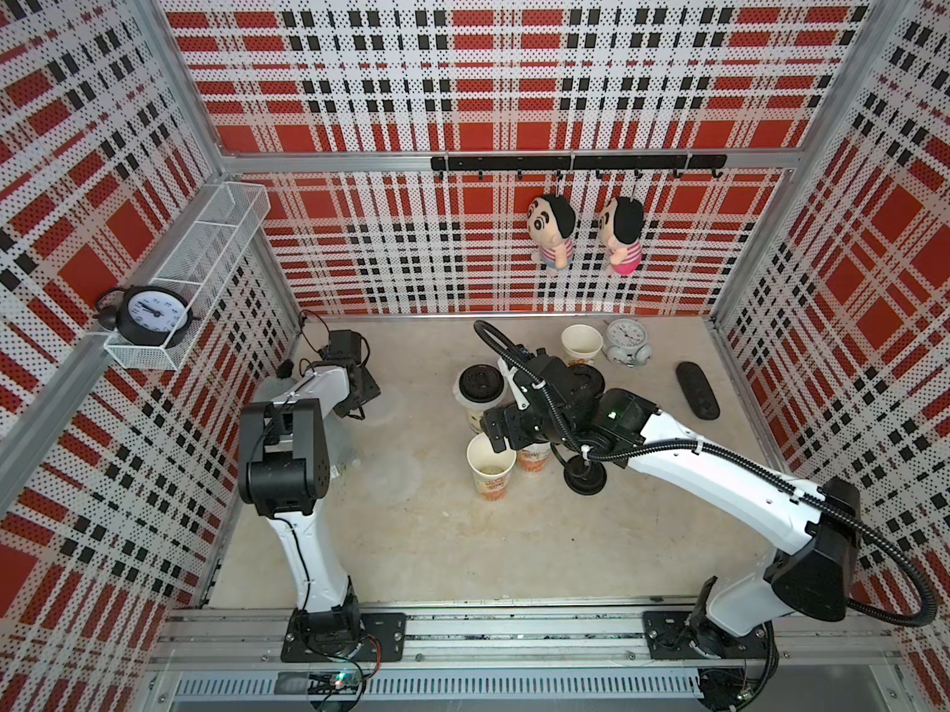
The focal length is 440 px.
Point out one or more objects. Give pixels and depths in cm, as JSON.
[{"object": "aluminium base rail", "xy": [875, 652], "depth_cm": 73.5}]
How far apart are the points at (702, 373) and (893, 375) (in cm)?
37.7
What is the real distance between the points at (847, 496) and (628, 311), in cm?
89.2
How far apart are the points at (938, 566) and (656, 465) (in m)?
0.562
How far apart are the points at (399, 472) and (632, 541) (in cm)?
49.1
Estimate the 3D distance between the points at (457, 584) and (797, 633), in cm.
59.2
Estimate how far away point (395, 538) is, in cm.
86.8
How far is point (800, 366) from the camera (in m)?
0.958
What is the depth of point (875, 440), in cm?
77.4
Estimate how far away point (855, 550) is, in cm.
45.8
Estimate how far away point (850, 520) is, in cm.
40.2
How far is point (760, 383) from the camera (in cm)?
110.8
